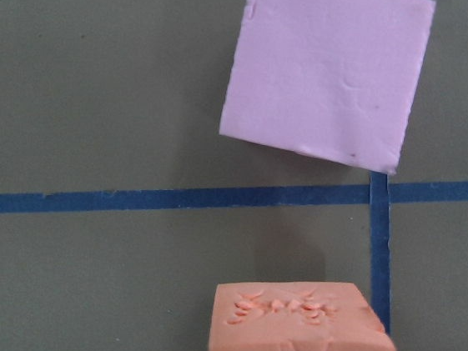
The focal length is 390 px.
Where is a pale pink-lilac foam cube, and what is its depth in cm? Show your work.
Location: (330, 49)
Opposite edges: (237, 47), (415, 87)
Size in pixels = sqrt((415 - 237)^2 + (87 - 47)^2) = 182 px
Real size: about 6.1 cm
Depth = focal length * real size / size in pixels = 390 * 6.1 / 182 = 13.1 cm
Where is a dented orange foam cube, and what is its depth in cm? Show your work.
Location: (260, 318)
Opposite edges: (212, 318), (378, 318)
Size in pixels = 378 - 212 = 166 px
Real size: about 5.7 cm
Depth = focal length * real size / size in pixels = 390 * 5.7 / 166 = 13.4 cm
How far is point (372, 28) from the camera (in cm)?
12.9
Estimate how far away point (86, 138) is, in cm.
19.1
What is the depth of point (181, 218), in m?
0.193
